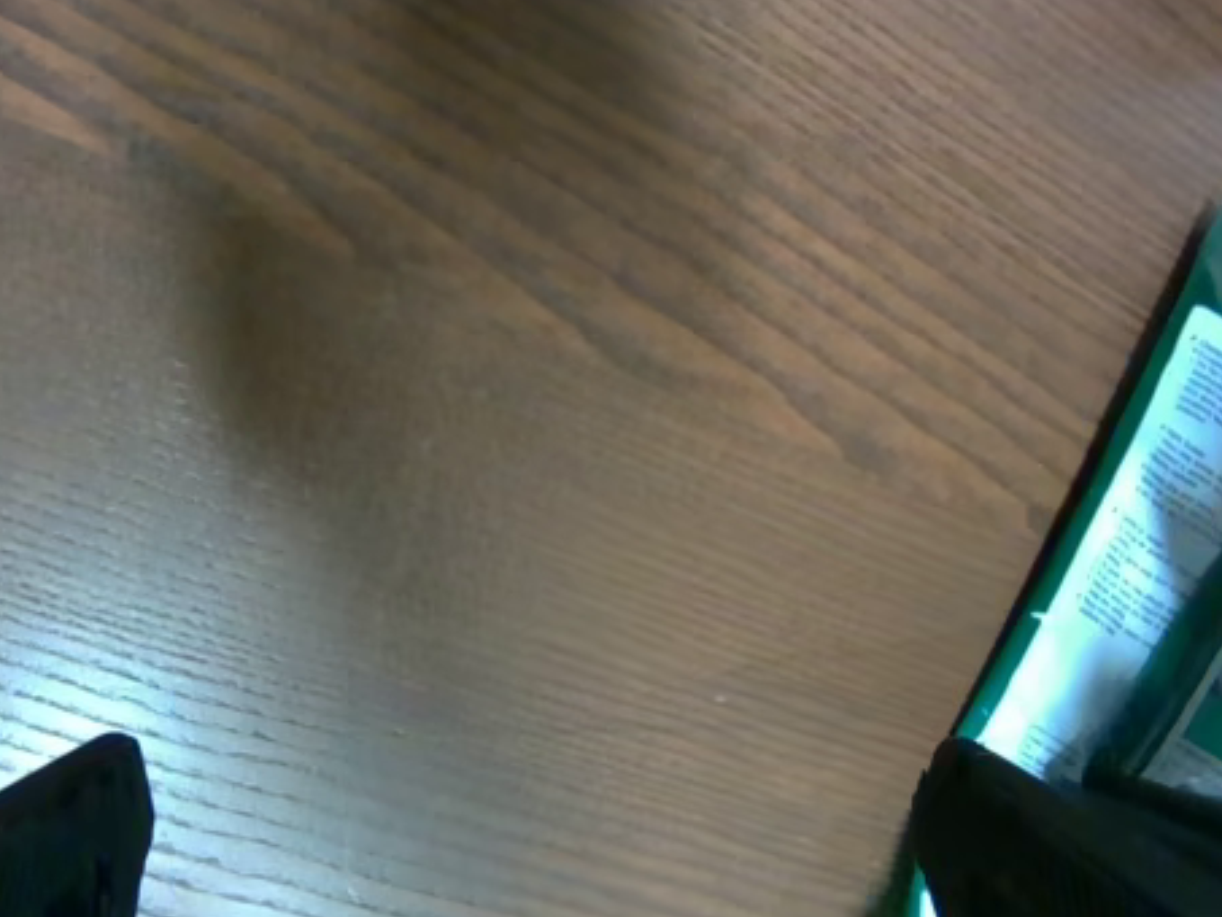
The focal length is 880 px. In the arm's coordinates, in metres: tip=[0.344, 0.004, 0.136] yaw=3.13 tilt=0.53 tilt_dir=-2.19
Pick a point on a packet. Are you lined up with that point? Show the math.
Packet: at (1134, 681)
Going straight down, the gripper lands at: (351, 582)
Gap right in the image: about 0.275 m
Gap up in the image: about -0.043 m
Image right, in the arm's axes = (cos(yaw), sin(yaw)) = (cos(3.13), sin(3.13)) = (-1.000, 0.012)
Image up, in the arm's axes = (-sin(yaw), cos(yaw)) = (-0.012, -1.000)
Move = gap right * image right + gap up * image up = 0.275 * (-1.000, 0.012) + (-0.043) * (-0.012, -1.000) = (-0.274, 0.046) m
Goal = tip + move = (0.344, 0.004) + (-0.274, 0.046) = (0.070, 0.050) m
Distance to move = sqrt((-0.274)^2 + 0.046^2) = 0.278 m
Lined up (within 0.02 m)? 0.278 >= 0.02, so no
